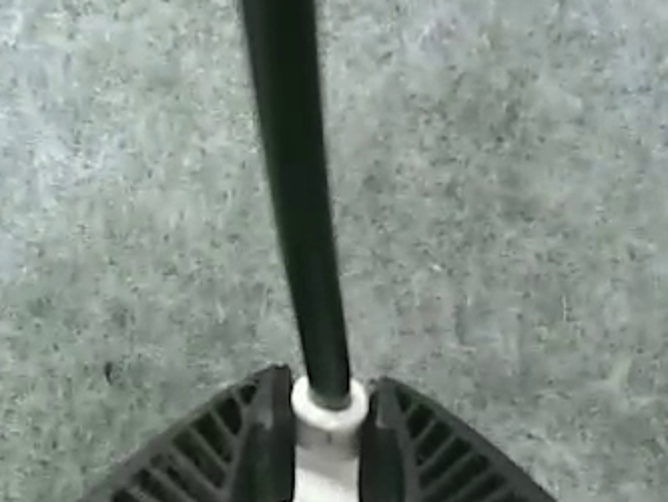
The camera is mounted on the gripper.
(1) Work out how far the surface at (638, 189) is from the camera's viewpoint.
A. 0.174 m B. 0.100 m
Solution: A
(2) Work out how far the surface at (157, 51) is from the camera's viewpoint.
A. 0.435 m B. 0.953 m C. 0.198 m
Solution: C
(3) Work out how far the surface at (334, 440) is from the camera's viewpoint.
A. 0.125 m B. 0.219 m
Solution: A
